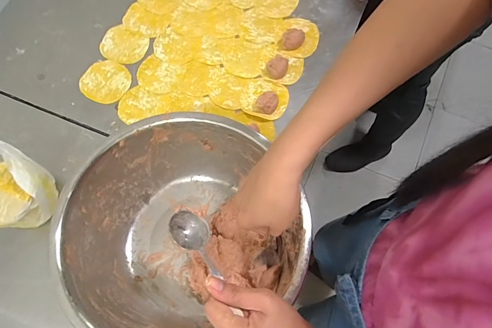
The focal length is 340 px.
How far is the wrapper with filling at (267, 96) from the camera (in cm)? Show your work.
Opposite edges: (242, 93), (287, 104)
True size ≈ 7.7 cm
Apparent size = sqrt((287 - 242)^2 + (104 - 93)^2) = 46 px
Depth = focal length * true size / apparent size = 340 * 7.7 / 46 = 56.9 cm
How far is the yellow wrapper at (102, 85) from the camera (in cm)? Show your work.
Opposite edges: (79, 82), (131, 82)
True size ≈ 9.0 cm
Apparent size = 131 - 79 = 52 px
Depth = focal length * true size / apparent size = 340 * 9.0 / 52 = 58.8 cm
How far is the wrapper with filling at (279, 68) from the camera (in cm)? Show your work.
Opposite edges: (264, 62), (302, 74)
True size ≈ 6.7 cm
Apparent size = sqrt((302 - 264)^2 + (74 - 62)^2) = 40 px
Depth = focal length * true size / apparent size = 340 * 6.7 / 40 = 57.0 cm
